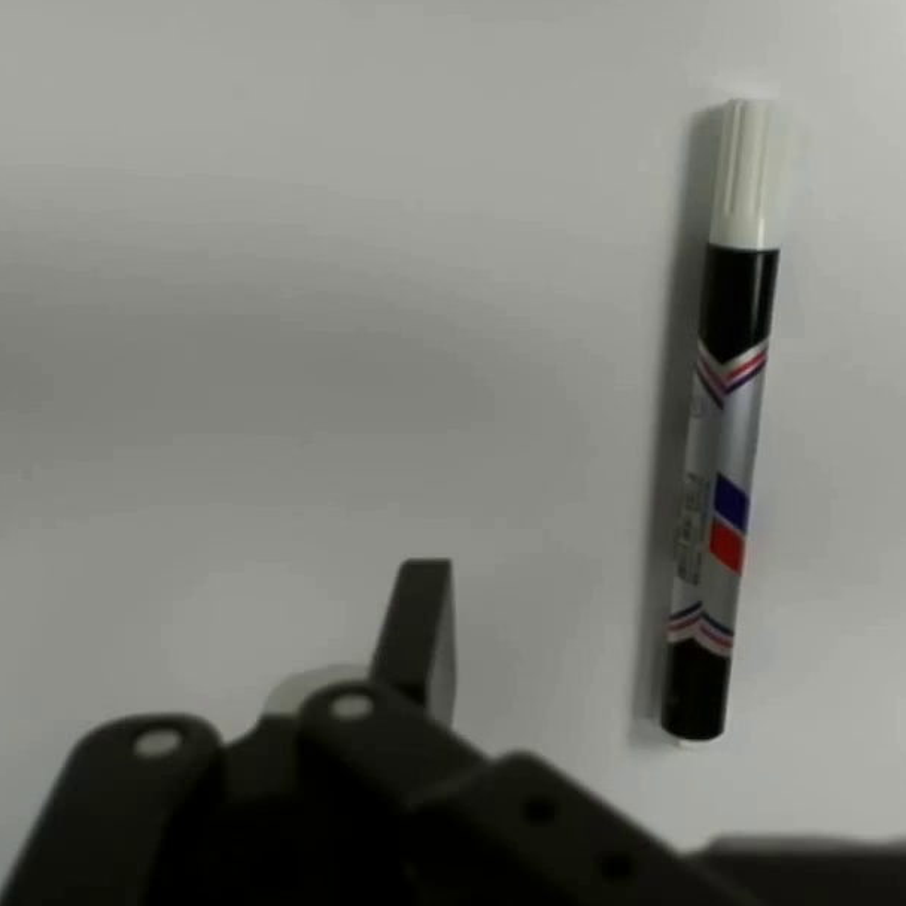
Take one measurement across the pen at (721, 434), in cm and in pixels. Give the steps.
Real span ≈ 14.5 cm
Opposite edges: (687, 741), (759, 102)
Span in pixels = √((759 − 687)² + (741 − 102)²) = 643 px
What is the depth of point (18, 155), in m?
0.216
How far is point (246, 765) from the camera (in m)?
0.114
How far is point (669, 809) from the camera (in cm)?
28.2
